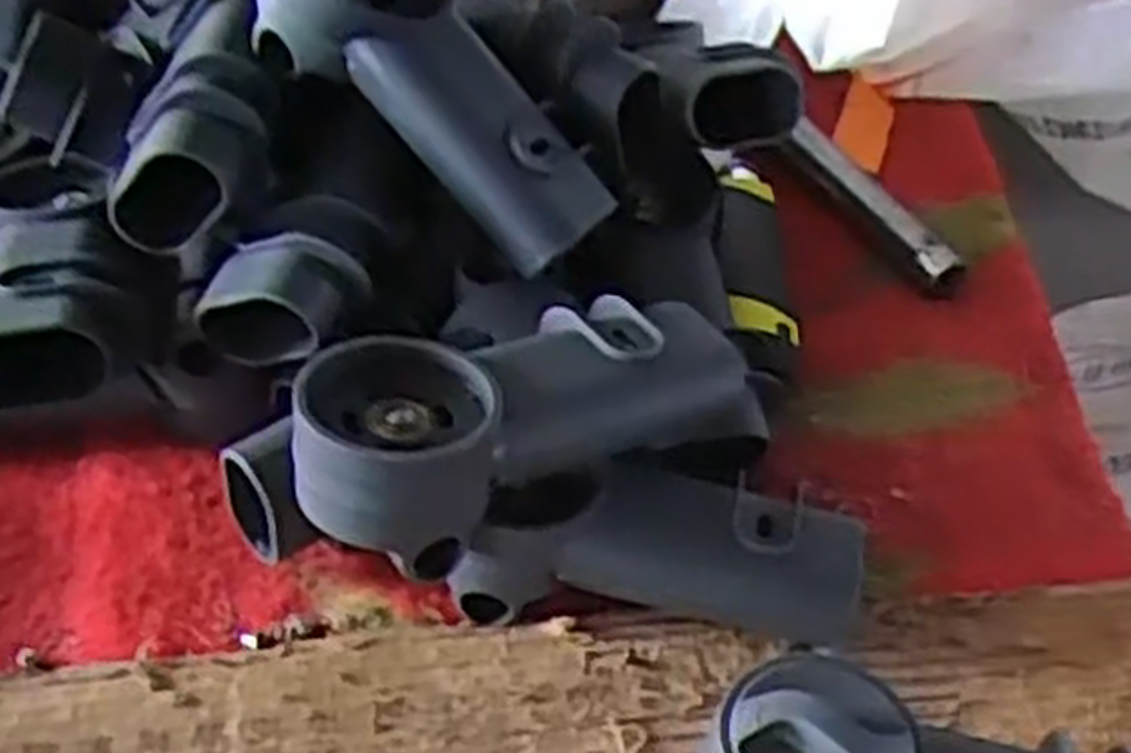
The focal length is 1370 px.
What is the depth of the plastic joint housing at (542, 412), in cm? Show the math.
Edges: (297, 502), (696, 310)
Actual span ≈ 16.0 cm
Span in pixels = √((696 − 297)² + (502 − 310)²) = 443 px
Depth = focal length × actual span / span in pixels = 1370 × 16.0 / 443 = 49.5 cm
